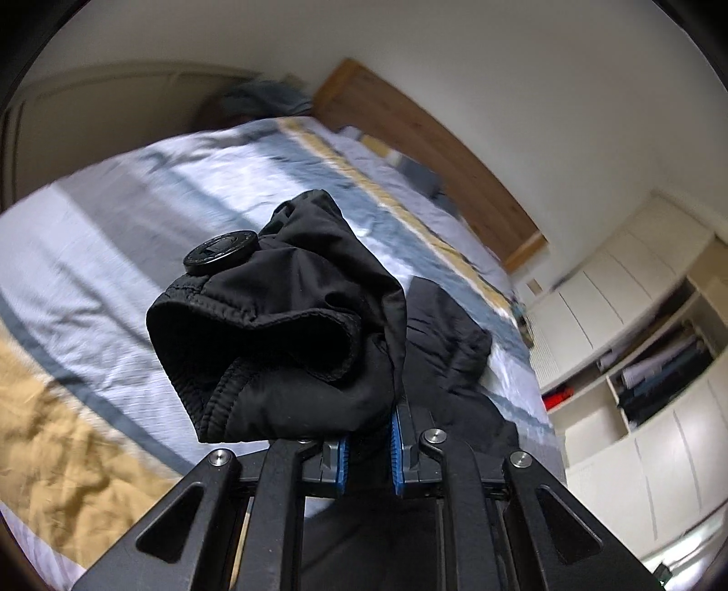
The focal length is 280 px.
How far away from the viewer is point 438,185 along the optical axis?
1589 mm

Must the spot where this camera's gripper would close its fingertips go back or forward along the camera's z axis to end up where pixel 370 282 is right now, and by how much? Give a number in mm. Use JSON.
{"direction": "back", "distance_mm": 22}

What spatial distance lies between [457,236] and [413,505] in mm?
1421

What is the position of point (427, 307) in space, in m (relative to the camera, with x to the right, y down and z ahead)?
(0.121, -0.005, 0.582)

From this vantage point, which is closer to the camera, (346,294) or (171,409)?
(346,294)

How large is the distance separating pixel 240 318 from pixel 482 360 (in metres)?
0.629

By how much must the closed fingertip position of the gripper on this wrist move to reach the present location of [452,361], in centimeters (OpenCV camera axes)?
(18.0, 7.7, 45.7)

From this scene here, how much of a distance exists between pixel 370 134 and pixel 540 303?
6.309 ft

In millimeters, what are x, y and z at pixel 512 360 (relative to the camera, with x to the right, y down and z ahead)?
(621, 219, 1095)

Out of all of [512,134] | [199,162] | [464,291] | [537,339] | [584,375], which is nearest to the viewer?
[199,162]

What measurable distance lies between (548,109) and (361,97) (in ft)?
4.033

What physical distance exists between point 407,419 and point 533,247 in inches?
83.76

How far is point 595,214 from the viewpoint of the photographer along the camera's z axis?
158.4cm

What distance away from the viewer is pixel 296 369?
0.285ft

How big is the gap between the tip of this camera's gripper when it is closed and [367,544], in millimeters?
240

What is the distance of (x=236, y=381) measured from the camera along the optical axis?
0.086 meters

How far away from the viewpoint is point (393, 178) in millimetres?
1347

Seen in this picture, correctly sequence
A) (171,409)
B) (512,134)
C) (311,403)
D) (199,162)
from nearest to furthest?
(311,403) → (171,409) → (199,162) → (512,134)

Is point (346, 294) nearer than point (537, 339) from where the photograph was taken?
Yes

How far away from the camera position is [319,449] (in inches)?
2.92

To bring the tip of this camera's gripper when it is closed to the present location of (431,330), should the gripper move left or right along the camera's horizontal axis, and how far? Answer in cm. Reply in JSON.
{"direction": "right", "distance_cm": 12.8}

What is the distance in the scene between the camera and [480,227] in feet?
5.782

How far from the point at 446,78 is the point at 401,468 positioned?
1886 millimetres

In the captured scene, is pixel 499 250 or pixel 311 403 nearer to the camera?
pixel 311 403

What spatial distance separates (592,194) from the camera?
1496mm

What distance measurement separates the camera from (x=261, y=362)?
0.089 metres

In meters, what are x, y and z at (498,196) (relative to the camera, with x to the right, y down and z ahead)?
(0.858, -0.755, 1.621)
